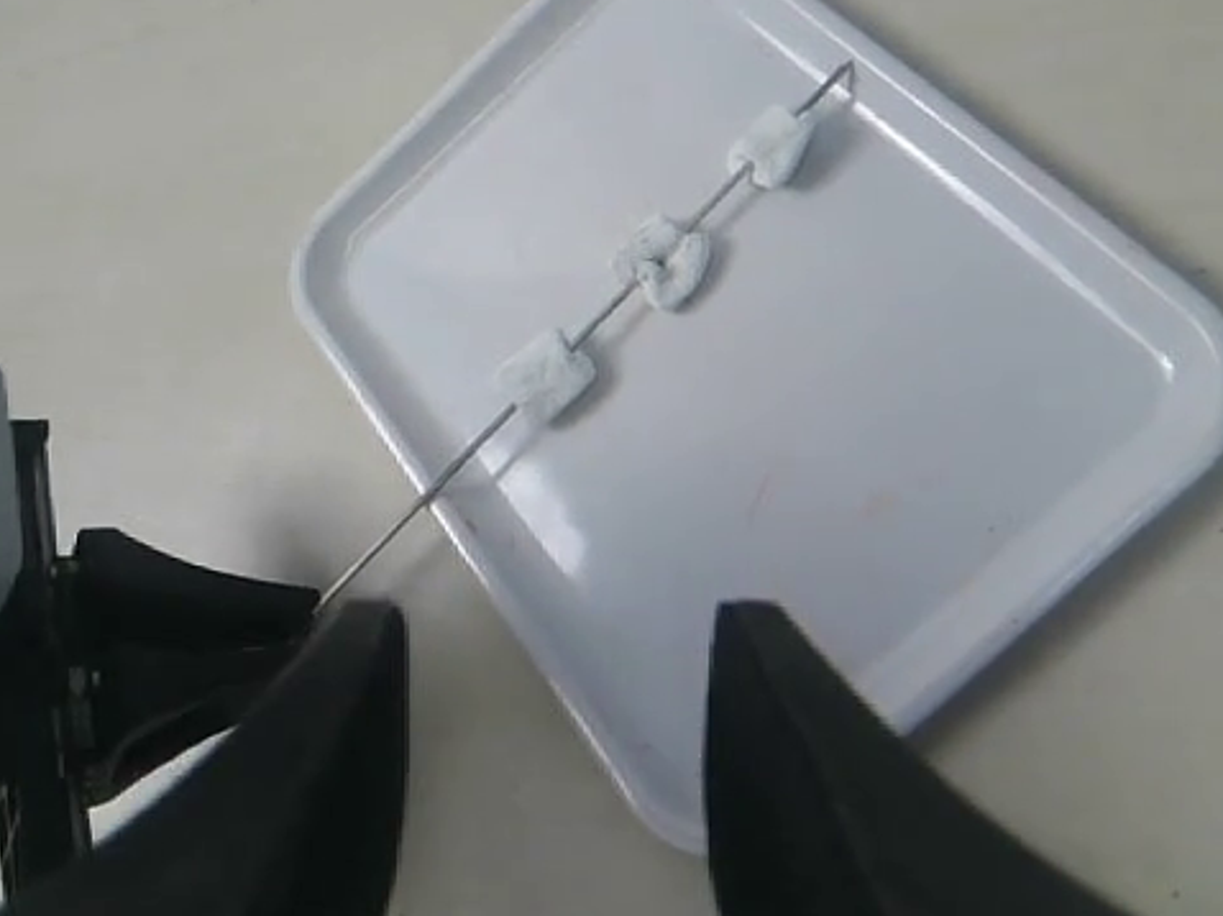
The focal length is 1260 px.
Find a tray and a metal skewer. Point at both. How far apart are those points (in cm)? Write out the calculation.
Tray: pixel (937, 385), depth ≈ 34.4 cm
Metal skewer: pixel (692, 223), depth ≈ 39.5 cm
Difference in the image plane ≈ 7.9 cm
Depth difference = 39.5 − 34.4 = 5.1 cm
Distance = √(difference in the image plane² + depth difference²) = √(7.9² + 5.1²) = 9.4 cm
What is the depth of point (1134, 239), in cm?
32.8
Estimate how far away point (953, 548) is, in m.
0.33
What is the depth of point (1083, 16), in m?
0.36
